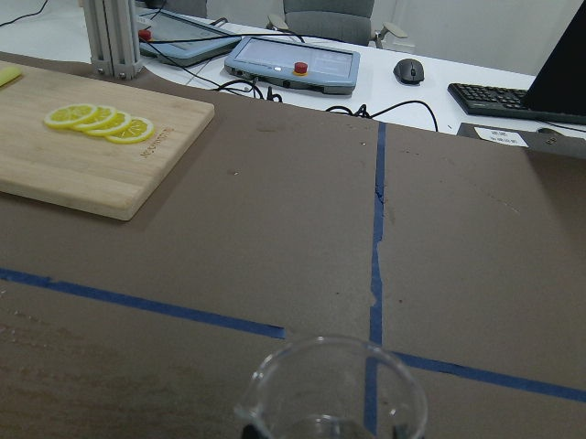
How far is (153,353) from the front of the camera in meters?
0.302

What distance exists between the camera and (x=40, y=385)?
275 mm

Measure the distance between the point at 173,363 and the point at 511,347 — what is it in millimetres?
266

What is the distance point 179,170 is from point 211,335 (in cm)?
22.1

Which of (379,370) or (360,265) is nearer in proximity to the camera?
(379,370)

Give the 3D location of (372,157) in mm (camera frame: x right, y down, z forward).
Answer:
(101, -78, 548)

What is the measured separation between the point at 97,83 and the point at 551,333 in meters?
0.602

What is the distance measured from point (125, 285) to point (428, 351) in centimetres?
24.8

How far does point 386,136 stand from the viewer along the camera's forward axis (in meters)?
0.596

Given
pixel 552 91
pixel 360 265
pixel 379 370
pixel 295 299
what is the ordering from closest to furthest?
pixel 379 370
pixel 295 299
pixel 360 265
pixel 552 91

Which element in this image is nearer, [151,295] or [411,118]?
[151,295]

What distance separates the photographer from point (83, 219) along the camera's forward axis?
0.398 m

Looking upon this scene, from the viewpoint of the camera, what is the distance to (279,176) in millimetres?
490

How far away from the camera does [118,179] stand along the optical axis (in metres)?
0.421

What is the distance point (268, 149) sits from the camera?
0.532 m

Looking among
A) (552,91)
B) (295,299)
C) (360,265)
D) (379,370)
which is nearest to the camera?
(379,370)

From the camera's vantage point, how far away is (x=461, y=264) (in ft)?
1.354

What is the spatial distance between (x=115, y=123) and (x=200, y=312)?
271 mm

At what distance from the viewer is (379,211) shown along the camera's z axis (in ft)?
1.518

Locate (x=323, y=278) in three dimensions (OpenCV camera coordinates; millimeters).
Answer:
(26, 54, 377)

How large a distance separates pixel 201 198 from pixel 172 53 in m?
0.621

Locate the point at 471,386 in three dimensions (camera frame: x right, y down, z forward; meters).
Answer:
(0.131, 0.125, 0.313)
